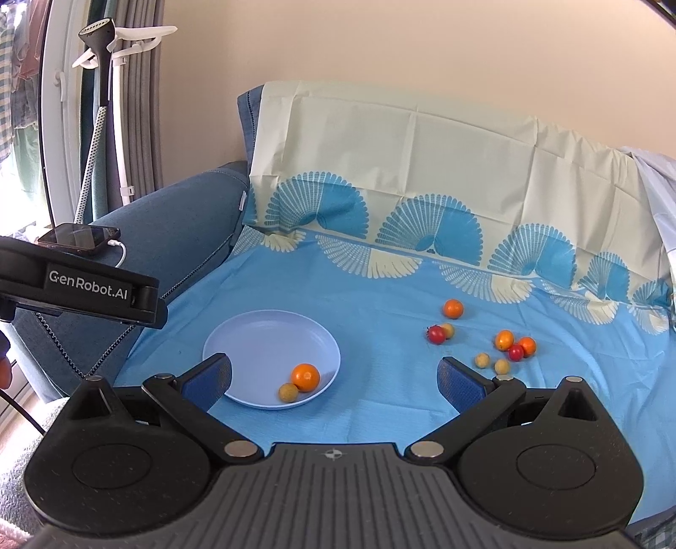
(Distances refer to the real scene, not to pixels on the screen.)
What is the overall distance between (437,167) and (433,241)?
0.590 feet

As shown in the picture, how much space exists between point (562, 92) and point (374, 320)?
2.721 ft

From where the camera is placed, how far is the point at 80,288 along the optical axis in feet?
0.334

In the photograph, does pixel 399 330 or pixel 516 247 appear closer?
pixel 399 330

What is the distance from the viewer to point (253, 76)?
0.788 metres

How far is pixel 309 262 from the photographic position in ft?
2.272

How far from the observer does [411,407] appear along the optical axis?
0.395 meters

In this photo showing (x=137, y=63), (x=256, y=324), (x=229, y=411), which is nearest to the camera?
(x=229, y=411)

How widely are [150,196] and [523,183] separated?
33.73 inches

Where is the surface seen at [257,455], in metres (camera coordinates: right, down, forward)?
(-0.016, 0.035, 0.056)

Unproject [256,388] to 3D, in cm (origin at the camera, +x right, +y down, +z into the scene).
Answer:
(-10.4, 13.8, 39.2)

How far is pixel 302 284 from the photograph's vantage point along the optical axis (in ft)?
2.050

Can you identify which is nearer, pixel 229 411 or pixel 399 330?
pixel 229 411

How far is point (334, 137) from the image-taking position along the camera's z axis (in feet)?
2.280

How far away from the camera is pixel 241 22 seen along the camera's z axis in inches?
27.50

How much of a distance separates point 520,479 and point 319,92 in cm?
80.7

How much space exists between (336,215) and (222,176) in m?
0.310

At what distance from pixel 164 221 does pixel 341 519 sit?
576mm

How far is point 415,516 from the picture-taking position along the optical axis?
1.54 inches

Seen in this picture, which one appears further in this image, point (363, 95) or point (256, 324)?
point (363, 95)

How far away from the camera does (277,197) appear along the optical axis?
2.435 ft

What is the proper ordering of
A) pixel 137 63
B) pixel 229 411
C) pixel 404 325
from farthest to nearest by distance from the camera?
pixel 137 63 → pixel 404 325 → pixel 229 411

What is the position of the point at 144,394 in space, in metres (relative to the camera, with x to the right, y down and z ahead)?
(-0.056, 0.032, 0.077)
